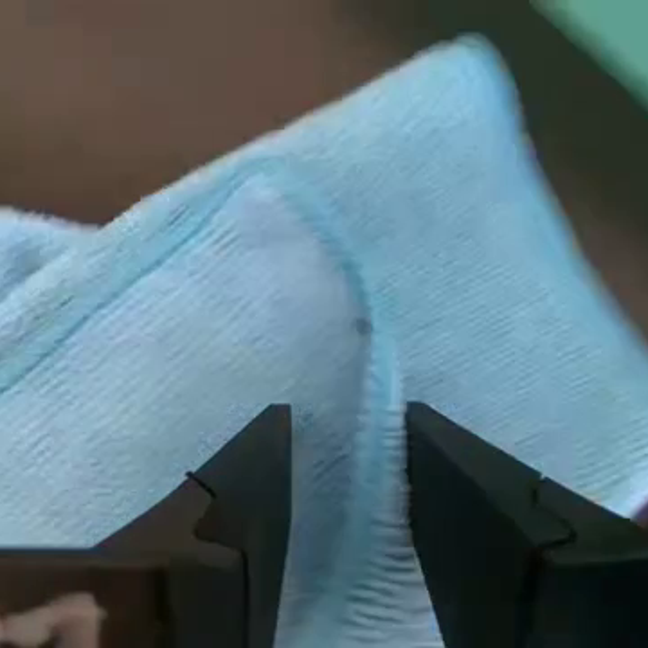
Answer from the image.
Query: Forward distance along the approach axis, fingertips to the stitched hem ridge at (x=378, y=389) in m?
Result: For the fingertips to be even with the stitched hem ridge at (x=378, y=389), the arm must advance 0.007 m.
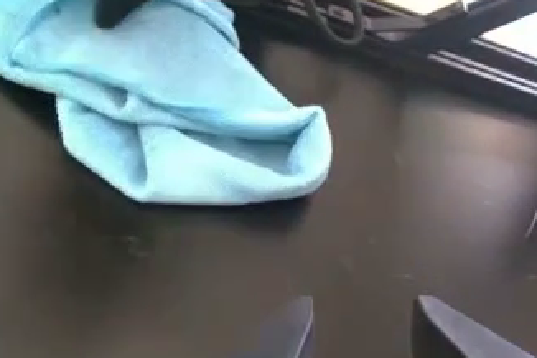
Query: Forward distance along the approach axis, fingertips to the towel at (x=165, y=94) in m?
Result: For the fingertips to be even with the towel at (x=165, y=94), the arm must advance 0.210 m.
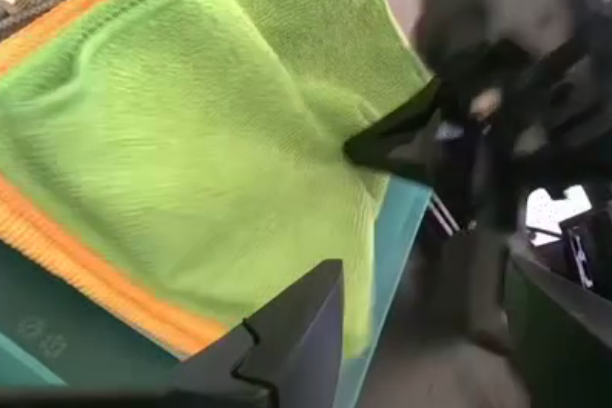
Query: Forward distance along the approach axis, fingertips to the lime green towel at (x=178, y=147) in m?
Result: For the fingertips to be even with the lime green towel at (x=178, y=147), the arm must advance 0.072 m.
